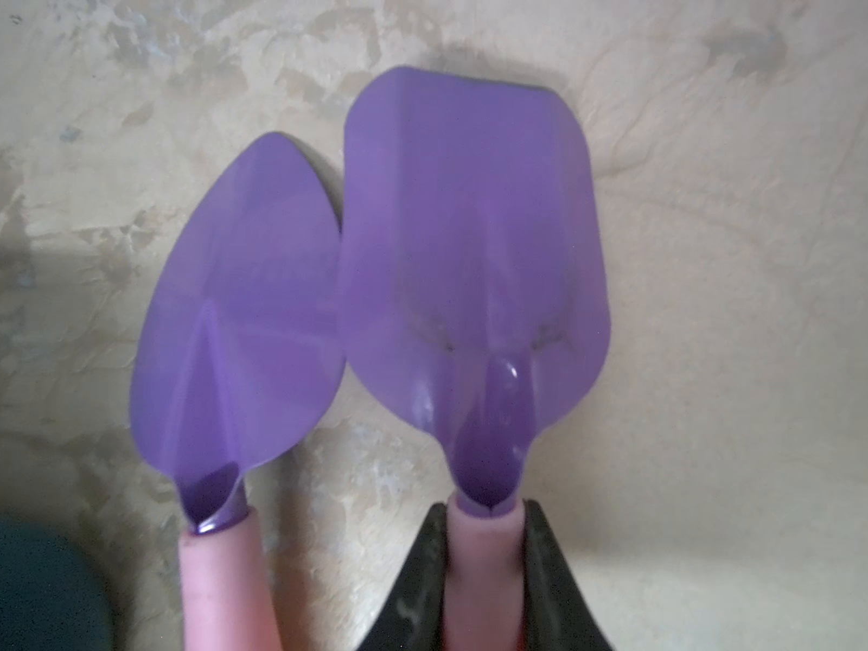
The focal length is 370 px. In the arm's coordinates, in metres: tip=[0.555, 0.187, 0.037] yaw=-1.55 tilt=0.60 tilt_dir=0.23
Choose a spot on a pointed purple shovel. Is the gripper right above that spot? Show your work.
Pointed purple shovel: pixel (238, 360)
Spot straight below the gripper: (486, 531)
Error right in the picture ≈ -0.065 m
Error up in the picture ≈ 0.041 m
Picture right, in the arm's axes = (cos(yaw), sin(yaw)) = (cos(-1.55), sin(-1.55)) = (0.021, -1.000)
Picture up, in the arm's axes = (-sin(yaw), cos(yaw)) = (1.000, 0.021)
Move = error right × picture right + error up × picture up = -0.065 × (0.021, -1.000) + 0.041 × (1.000, 0.021) = (0.040, 0.066) m
Goal = tip + move = (0.555, 0.187) + (0.040, 0.066) = (0.595, 0.253) m
Distance to move = √(0.040² + 0.066²) = 0.077 m
Lined up (within 0.02 m)? 0.077 ≥ 0.02, so no
